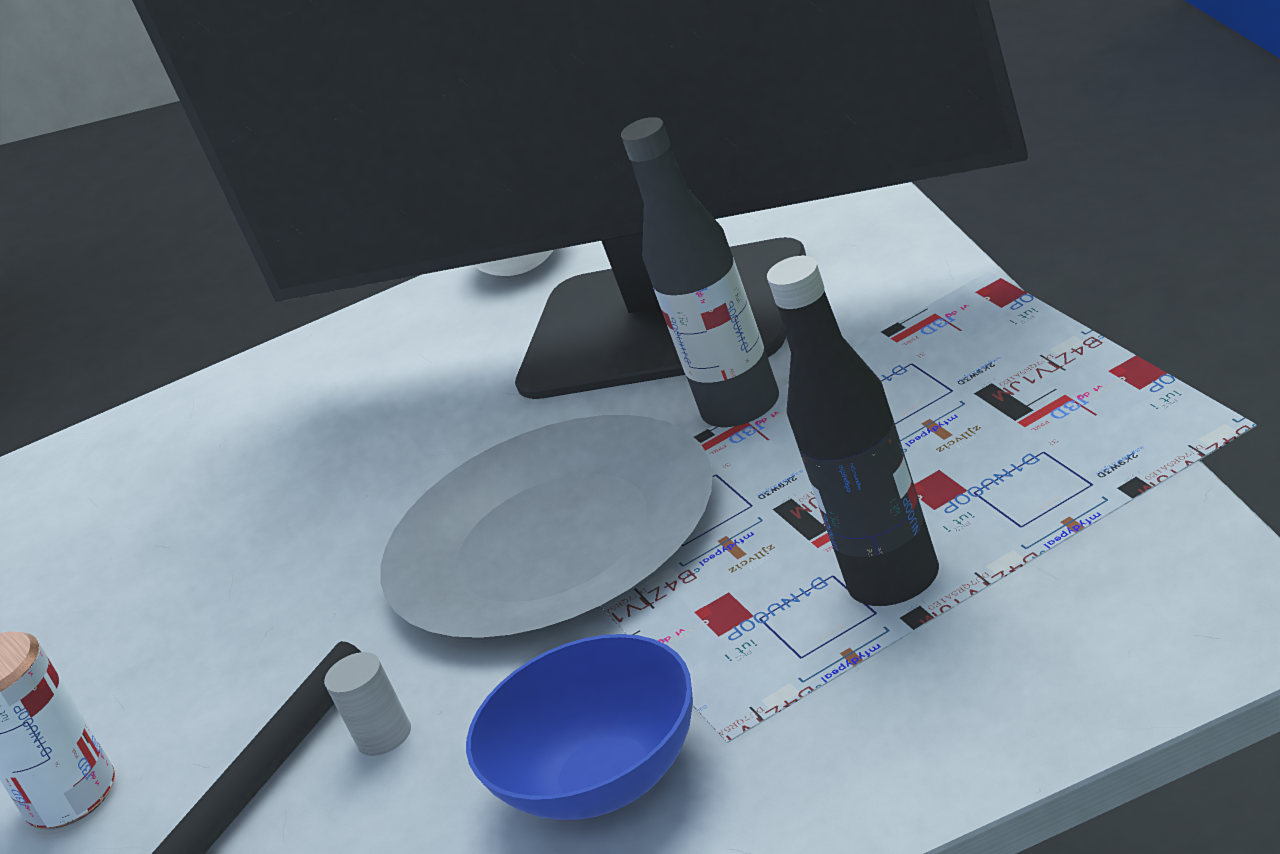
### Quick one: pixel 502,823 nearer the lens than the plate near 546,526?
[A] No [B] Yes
B

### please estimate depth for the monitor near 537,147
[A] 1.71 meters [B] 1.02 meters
A

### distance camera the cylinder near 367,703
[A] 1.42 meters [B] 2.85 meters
A

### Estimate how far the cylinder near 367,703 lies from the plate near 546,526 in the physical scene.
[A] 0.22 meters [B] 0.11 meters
A

